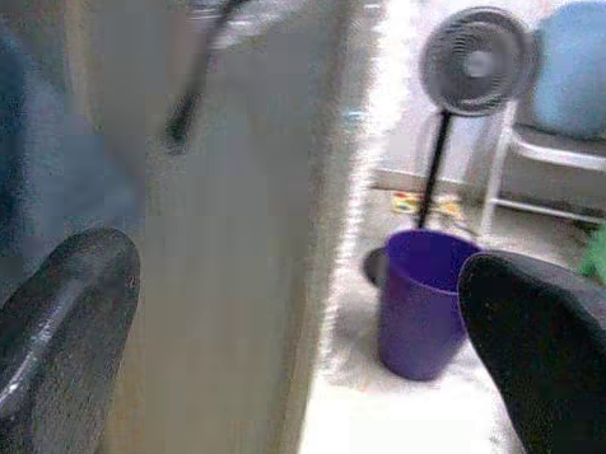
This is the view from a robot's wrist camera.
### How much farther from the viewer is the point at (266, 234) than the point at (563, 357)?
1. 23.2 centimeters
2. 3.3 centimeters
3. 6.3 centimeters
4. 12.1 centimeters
1

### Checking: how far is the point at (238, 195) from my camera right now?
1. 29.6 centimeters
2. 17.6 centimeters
1

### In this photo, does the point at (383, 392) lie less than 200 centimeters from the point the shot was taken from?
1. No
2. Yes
2

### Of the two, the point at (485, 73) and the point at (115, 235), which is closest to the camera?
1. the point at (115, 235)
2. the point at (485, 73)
1

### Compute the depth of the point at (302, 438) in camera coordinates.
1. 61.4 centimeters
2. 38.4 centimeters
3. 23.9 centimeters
2

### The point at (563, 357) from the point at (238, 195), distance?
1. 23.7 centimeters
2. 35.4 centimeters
1

